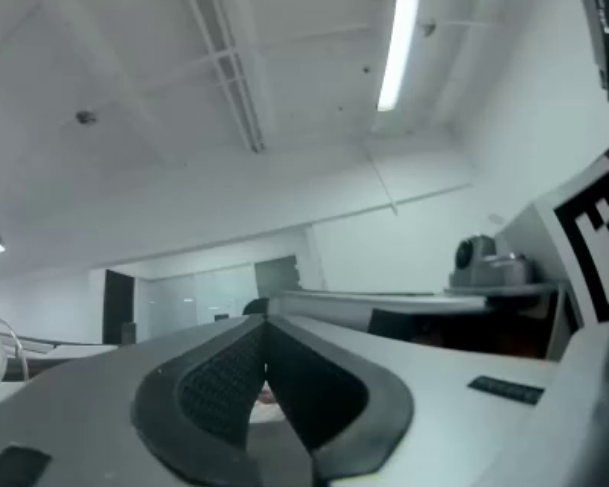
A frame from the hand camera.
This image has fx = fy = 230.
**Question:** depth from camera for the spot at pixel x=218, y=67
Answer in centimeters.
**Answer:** Approximately 173.0 centimeters.

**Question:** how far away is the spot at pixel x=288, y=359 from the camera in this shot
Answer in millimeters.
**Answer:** About 94 millimeters.

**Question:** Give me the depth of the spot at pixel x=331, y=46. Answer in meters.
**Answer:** Estimated at 1.855 meters.

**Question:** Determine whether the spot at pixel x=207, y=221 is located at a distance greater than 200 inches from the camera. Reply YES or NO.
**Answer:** NO.

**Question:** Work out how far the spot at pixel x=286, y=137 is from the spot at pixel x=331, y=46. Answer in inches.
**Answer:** My estimate is 54.1 inches.

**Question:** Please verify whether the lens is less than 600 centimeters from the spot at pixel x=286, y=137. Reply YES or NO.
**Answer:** YES.

